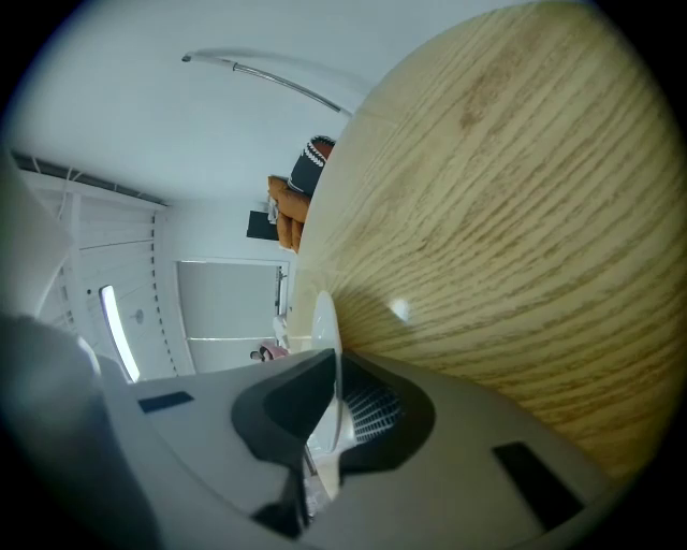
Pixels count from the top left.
Operator: what depth is the spot at pixel (449, 351) at
Give it in meters.
Robot: 0.06 metres
Operator: What's the distance from my viewpoint to the spot at pixel (282, 309), in meters?
Robot: 3.39 metres
Operator: Looking at this photo, is the spot at pixel (209, 358) or the spot at pixel (192, 287) farther from where the picture was taken?
Robot: The spot at pixel (209, 358)
Operator: How far away does the spot at pixel (325, 234) sit from the point where this was shot, in meters?
Robot: 0.21 metres
Operator: Between the spot at pixel (292, 241) and the spot at pixel (491, 295), which is at greater depth?
Robot: The spot at pixel (292, 241)
Operator: distance from the spot at pixel (292, 241) to the spot at pixel (192, 287), in meters?
Robot: 2.55 metres
